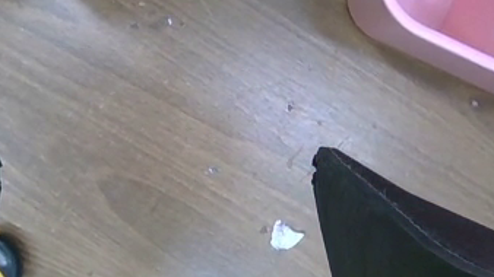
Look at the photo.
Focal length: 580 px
(1) From the wrist camera view, is the white scrap seen at (285, 238) on the gripper's left side? Write 1 for yes and 0 for no.
Solution: 0
(2) Distance from the jaw tips to the white scrap seen at (285, 238) along the approach axis? No need to be exact. Answer in a sentence.
Solution: Projected onto the approach axis, the distance from the fingertips to the white scrap seen at (285, 238) comes to 2 in.
